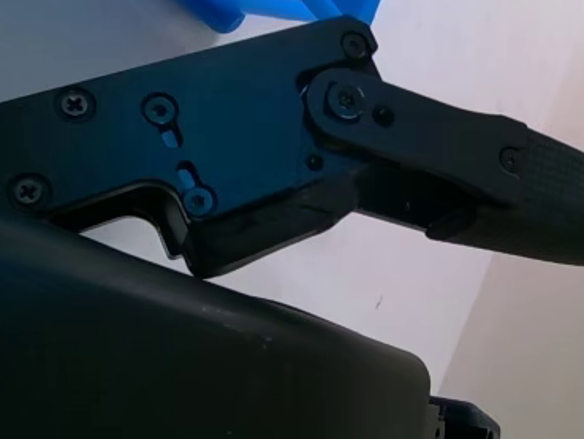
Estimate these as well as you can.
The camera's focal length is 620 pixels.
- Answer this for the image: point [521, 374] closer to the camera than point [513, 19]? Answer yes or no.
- No
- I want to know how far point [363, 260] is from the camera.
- About 40.3 cm
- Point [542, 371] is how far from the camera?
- About 70.1 cm
